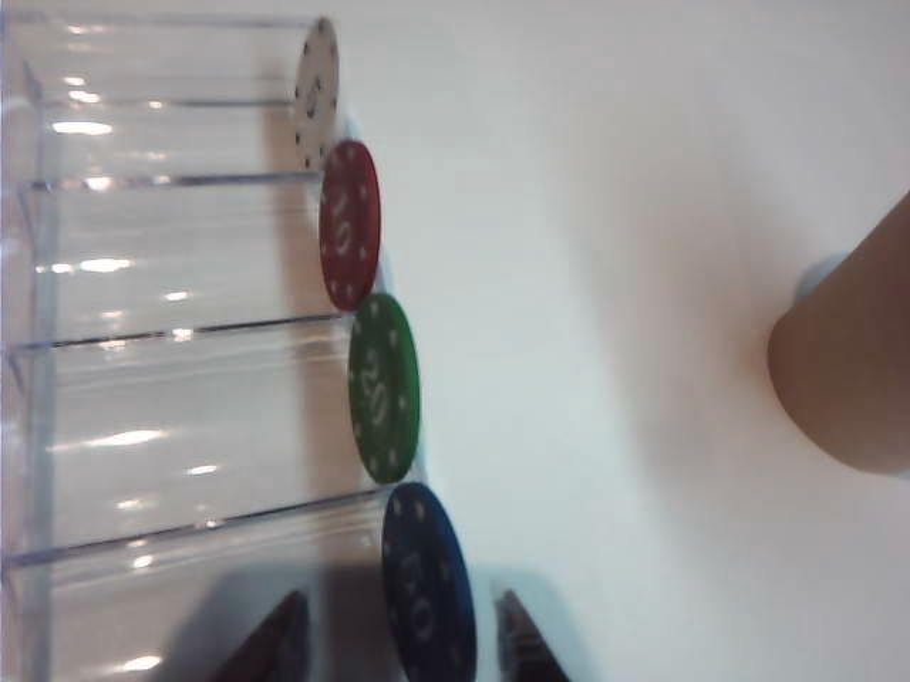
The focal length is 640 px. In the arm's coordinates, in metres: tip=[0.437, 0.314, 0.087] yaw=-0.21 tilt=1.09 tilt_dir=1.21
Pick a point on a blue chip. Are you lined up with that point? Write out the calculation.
Blue chip: pixel (425, 583)
Spot straight below the gripper: (370, 614)
Error right in the picture ≈ 0.006 m
Error up in the picture ≈ 0.002 m
Picture right, in the arm's axes = (cos(yaw), sin(yaw)) = (cos(-0.21), sin(-0.21)) = (0.978, -0.208)
Picture up, in the arm's axes = (-sin(yaw), cos(yaw)) = (0.208, 0.978)
Move = error right × picture right + error up × picture up = 0.006 × (0.978, -0.208) + 0.002 × (0.208, 0.978) = (0.006, 0.001) m
Target = tip + move = (0.437, 0.314) + (0.006, 0.001) = (0.443, 0.315) m
Distance to move = √(0.006² + 0.001²) = 0.006 m
Lined up (within 0.02 m)? 0.006 < 0.02, so yes
